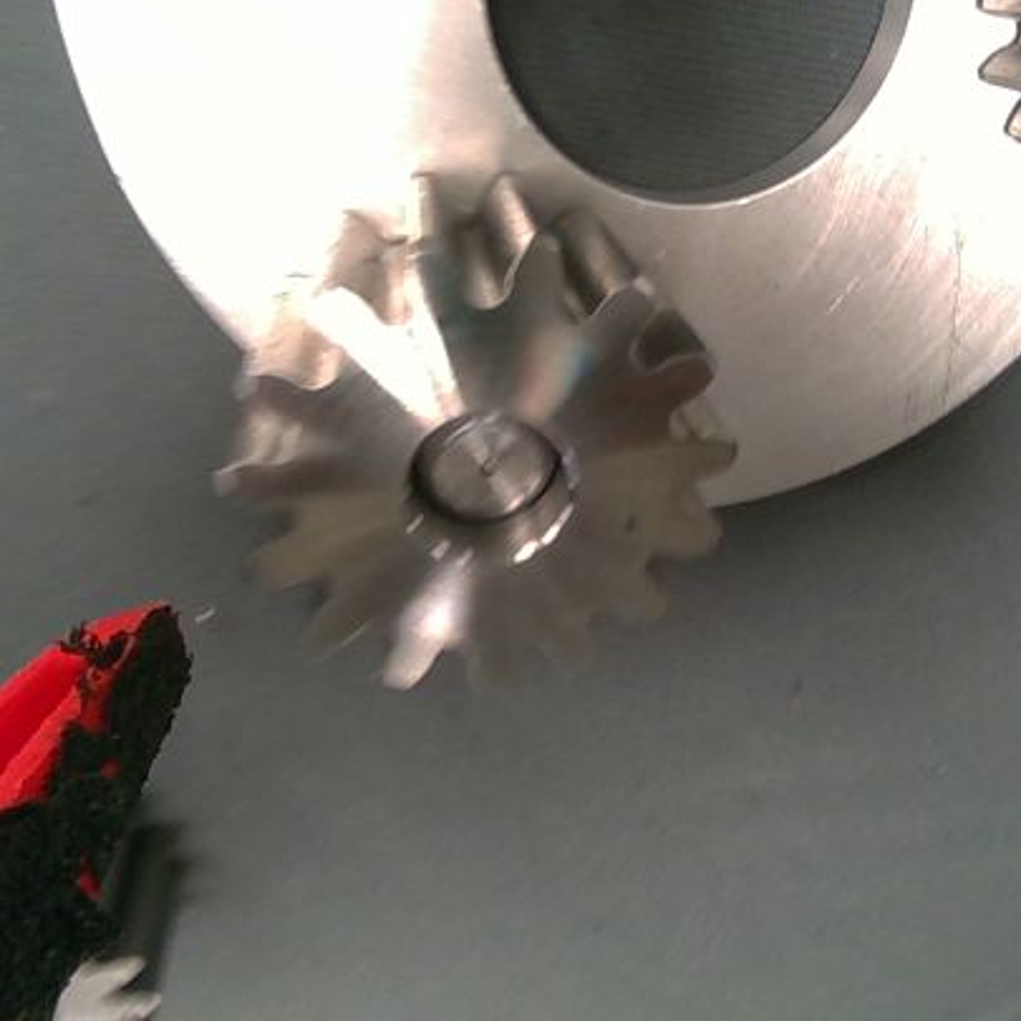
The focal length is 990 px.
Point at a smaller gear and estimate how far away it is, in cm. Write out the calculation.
Pixel: (482, 434)
Edges: (324, 278), (619, 616)
Span in pixels = √((619 - 324)² + (616 - 278)²) = 449 px
Physical span ≈ 4.6 cm
Distance from the camera = focal length × physical span / span in pixels = 990 × 4.6 / 449 = 10.1 cm
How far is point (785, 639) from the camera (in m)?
0.163
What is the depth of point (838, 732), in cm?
17.5
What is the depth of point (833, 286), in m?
0.125
